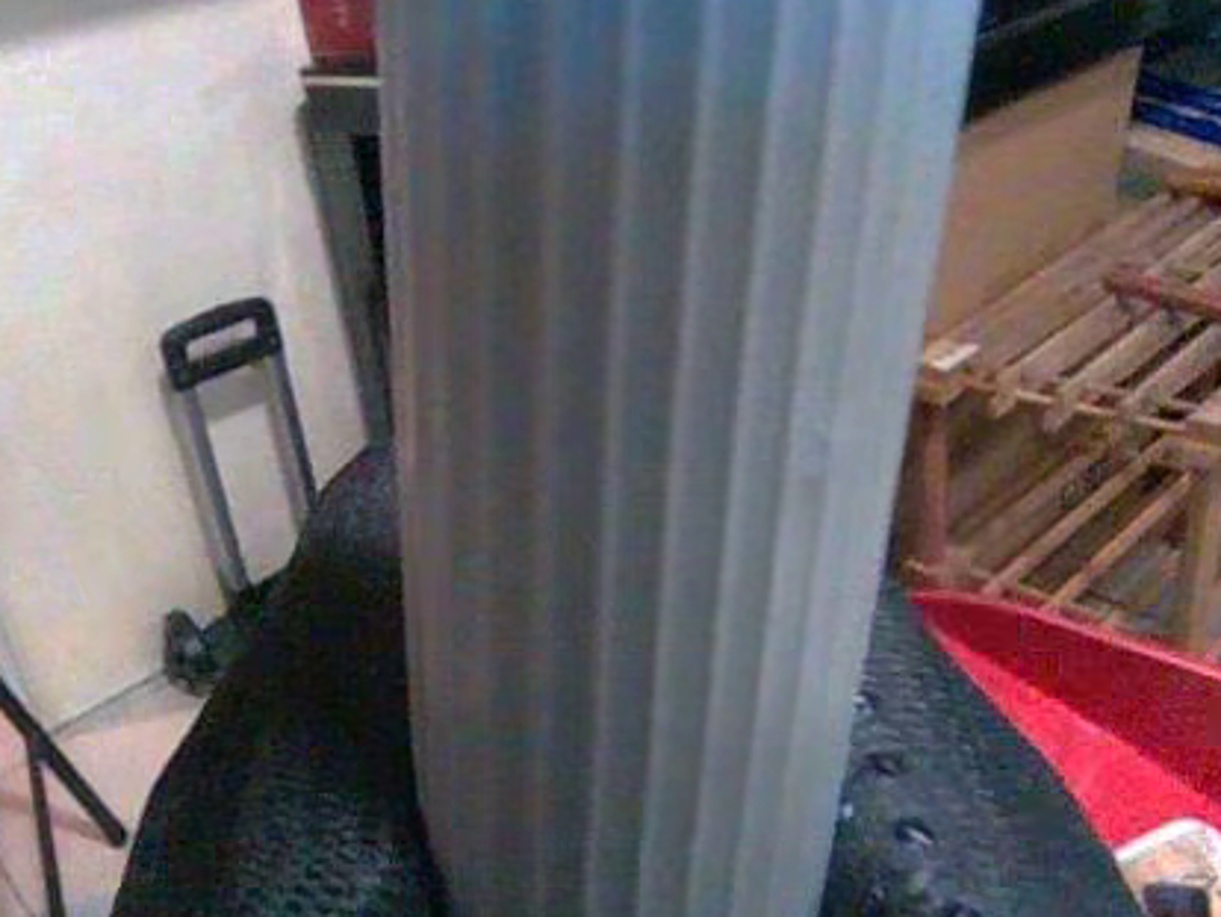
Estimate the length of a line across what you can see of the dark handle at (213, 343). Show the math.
Real size ≈ 14.0 cm
Endpoints: (166, 363), (275, 318)
Size in the image = √((275 - 166)² + (363 - 318)²) = 118 px
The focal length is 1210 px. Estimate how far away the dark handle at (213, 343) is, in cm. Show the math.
Depth = focal length · real size / size in the image = 1210 · 14.0 / 118 = 143.6 cm
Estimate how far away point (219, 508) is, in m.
1.446
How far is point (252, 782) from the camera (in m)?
0.061
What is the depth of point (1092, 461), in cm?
110.1
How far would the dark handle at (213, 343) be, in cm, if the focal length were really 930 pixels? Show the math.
Depth = focal length · real size / size in the image = 930 · 14.0 / 118 = 110.3 cm
